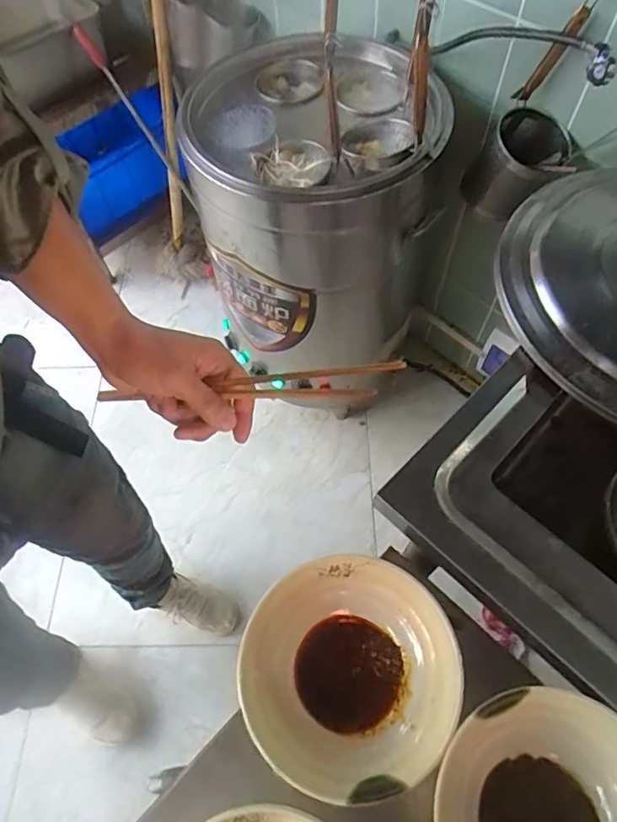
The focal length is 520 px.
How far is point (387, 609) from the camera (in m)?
0.50
